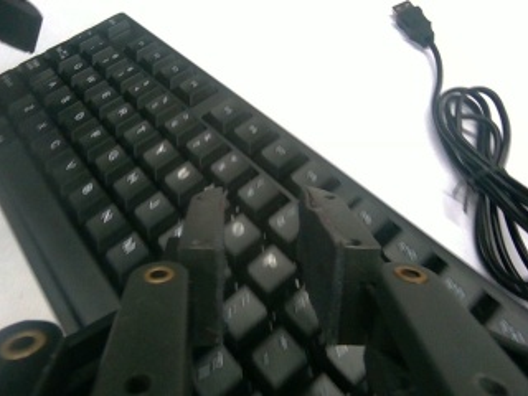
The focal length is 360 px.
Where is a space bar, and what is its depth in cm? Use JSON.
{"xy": [61, 254], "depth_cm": 14.7}
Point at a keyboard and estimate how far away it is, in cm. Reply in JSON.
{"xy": [116, 132], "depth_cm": 18.2}
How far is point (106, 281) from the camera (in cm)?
13.8
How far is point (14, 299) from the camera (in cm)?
15.6
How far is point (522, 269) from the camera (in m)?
0.14
